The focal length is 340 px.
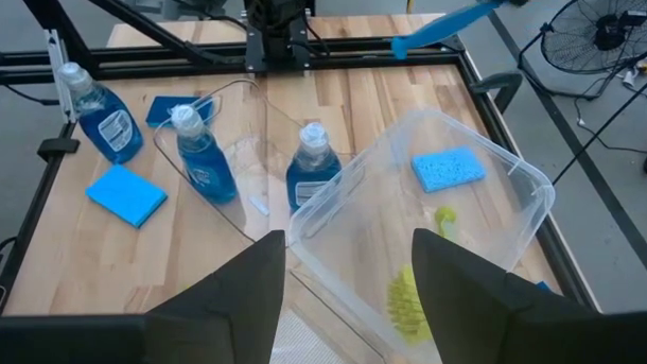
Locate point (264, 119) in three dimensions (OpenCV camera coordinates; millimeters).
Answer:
(-105, -111, 613)

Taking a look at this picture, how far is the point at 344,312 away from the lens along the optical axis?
43.5 centimetres

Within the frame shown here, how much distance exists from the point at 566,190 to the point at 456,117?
1269 mm

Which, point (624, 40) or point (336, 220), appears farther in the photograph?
point (624, 40)

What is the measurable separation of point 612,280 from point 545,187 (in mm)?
1350

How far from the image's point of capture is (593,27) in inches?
66.85

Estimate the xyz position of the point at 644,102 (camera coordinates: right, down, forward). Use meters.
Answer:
(1.757, -0.436, 1.900)

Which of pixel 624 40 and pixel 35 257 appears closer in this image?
pixel 35 257

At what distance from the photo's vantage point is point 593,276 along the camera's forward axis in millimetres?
1334

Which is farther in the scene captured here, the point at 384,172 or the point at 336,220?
the point at 384,172

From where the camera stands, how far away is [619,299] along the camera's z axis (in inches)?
50.70

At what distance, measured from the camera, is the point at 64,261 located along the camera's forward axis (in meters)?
0.459

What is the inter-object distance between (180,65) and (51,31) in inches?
8.03

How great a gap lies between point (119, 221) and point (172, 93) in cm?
26.8

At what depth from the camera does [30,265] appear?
0.455 metres

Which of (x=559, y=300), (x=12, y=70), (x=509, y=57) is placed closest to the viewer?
(x=559, y=300)

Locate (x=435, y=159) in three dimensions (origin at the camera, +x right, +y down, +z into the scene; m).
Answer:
(0.181, -0.036, 0.560)

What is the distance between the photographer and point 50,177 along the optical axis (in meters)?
0.533

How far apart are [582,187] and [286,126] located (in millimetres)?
1579

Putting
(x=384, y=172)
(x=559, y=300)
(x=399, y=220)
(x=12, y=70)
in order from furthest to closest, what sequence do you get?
(x=12, y=70)
(x=384, y=172)
(x=399, y=220)
(x=559, y=300)

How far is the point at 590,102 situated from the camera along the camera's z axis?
74.59 inches

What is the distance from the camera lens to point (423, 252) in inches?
3.76

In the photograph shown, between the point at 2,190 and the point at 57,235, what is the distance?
140.8cm
